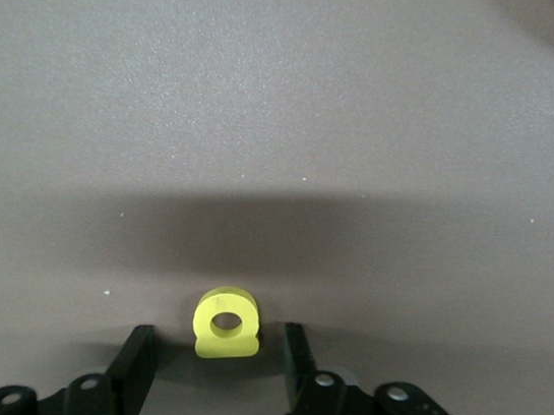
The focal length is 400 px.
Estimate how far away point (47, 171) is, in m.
0.145
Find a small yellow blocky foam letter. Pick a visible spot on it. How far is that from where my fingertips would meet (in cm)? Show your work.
Where the fingertips would meet: pixel (218, 344), depth ≈ 16.4 cm
Small yellow blocky foam letter: pixel (238, 341), depth ≈ 14.7 cm
Forward = object depth - fingertip depth = 14.7 - 16.4 = -1.7 cm
Right of the fingertips ≈ 0.9 cm
Down from the fingertips ≈ -0.8 cm
Total distance = √(forward² + right² + down²) = √((-1.7)² + 0.9² + (-0.8)²) = 2.1 cm
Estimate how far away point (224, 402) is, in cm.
15.7
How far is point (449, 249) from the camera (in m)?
0.152
